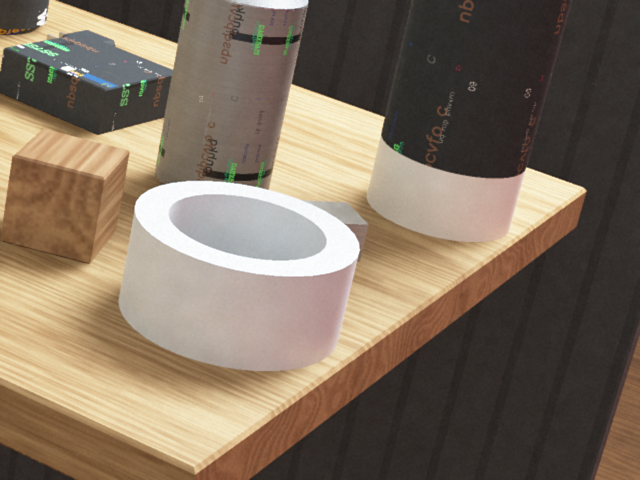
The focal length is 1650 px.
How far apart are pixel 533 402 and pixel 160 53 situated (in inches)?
19.35

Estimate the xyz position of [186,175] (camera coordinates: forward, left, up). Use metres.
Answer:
(0.911, 0.074, 0.036)

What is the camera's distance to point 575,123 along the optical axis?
1363 millimetres

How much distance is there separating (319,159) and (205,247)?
300 mm

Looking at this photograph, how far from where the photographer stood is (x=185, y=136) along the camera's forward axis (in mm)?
905

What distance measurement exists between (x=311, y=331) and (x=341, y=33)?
2.372ft

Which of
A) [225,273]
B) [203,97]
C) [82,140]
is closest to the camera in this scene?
[225,273]

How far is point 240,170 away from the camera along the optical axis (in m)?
0.91

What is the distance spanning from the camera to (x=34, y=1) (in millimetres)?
1131

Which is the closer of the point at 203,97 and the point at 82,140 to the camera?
the point at 82,140

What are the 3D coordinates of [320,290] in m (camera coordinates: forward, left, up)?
(0.743, 0.000, -0.023)

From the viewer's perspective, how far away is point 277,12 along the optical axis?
2.878 ft

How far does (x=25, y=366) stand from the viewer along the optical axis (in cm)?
70.4

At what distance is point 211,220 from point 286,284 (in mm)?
92

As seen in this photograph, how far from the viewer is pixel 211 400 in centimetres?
71.0

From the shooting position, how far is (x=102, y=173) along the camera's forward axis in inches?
31.51

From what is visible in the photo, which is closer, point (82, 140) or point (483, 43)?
point (82, 140)

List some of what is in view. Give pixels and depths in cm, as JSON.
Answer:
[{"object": "box", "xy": [86, 82], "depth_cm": 98.2}, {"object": "cube", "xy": [64, 195], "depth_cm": 80.2}]
